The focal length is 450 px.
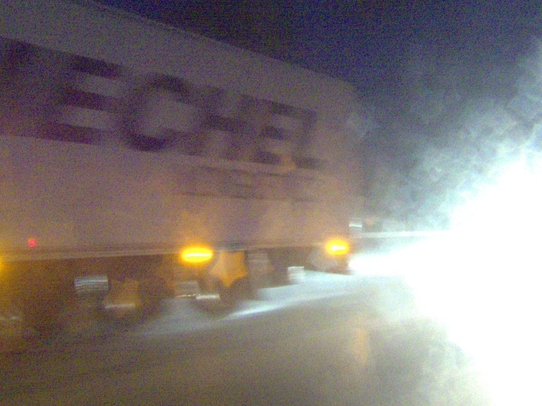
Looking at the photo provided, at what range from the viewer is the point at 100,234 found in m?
5.39

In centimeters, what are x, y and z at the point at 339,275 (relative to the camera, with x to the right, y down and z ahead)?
(121, 124, 786)

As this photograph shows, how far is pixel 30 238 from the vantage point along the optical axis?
4.93m

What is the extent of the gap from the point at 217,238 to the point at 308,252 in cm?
189

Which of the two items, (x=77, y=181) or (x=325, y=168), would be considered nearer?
(x=77, y=181)

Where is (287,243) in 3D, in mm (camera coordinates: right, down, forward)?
(280, 656, 7375)

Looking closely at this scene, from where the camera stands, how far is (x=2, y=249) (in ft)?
15.6

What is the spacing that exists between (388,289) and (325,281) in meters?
2.27

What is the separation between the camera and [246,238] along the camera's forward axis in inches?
268

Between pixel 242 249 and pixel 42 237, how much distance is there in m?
2.76

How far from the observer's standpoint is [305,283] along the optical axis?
766 cm

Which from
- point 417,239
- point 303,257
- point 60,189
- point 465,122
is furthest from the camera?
point 465,122

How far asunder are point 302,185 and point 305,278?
153 centimetres

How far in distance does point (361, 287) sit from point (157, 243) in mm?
4603

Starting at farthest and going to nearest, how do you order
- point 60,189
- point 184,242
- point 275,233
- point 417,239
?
point 417,239 > point 275,233 > point 184,242 > point 60,189

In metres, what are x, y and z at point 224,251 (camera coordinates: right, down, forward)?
(-0.68, 0.69, 6.60)

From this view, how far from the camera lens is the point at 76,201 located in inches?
209

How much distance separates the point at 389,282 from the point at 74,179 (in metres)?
7.51

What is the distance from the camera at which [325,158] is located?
8.01 meters

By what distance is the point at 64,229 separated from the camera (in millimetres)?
5152

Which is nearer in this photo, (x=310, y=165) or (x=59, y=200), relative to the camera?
(x=59, y=200)

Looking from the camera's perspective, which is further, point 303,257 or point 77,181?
point 303,257

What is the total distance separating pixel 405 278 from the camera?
1100 centimetres
